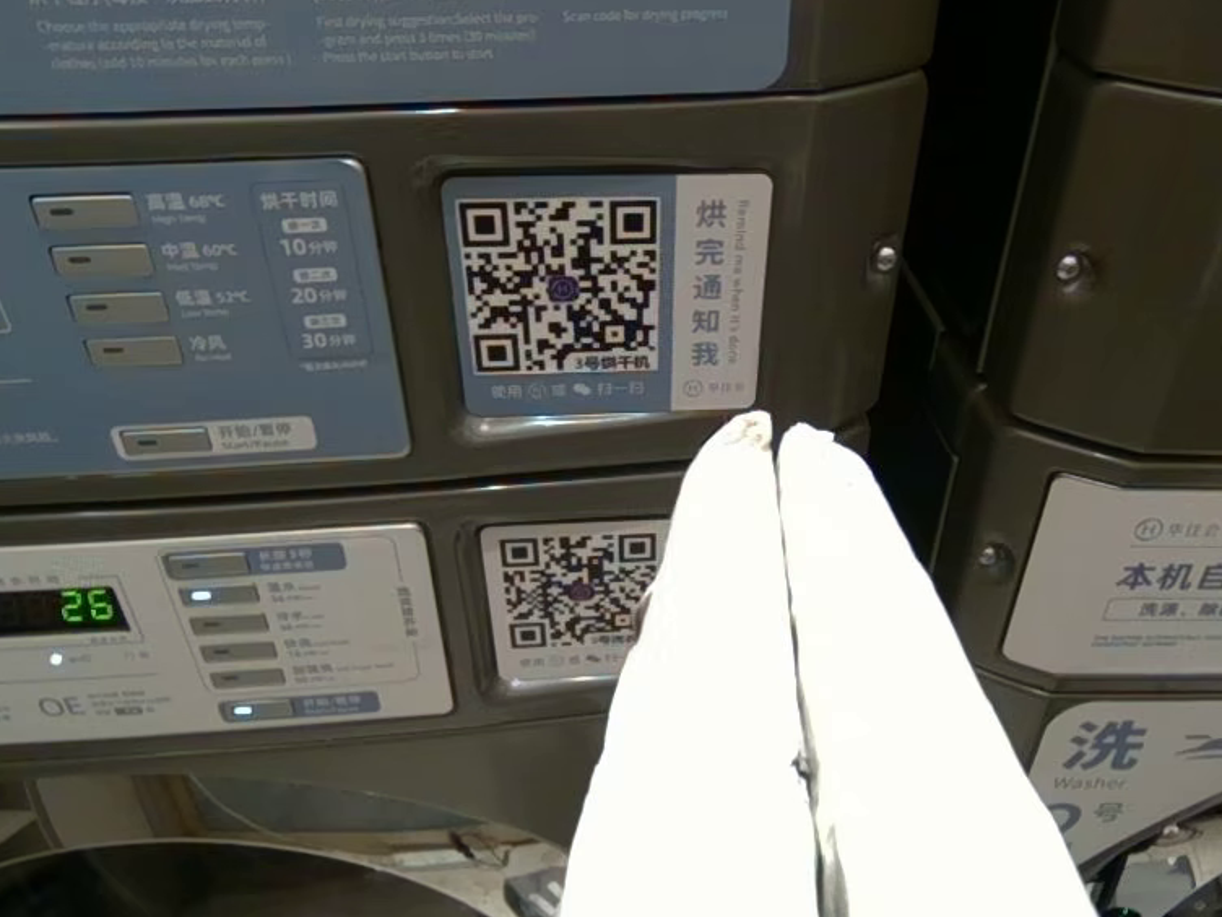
Which is farther out, the QR sticker at (556, 251) or the white label at (1185, 584)? Use a full sentence.
Of the QR sticker at (556, 251) and the white label at (1185, 584), the more distant from the viewpoint is the white label.
The QR sticker at (556, 251) width? A rough figure will do. Use a full sentence.
The estimated width of the QR sticker at (556, 251) is 0.06 metres.
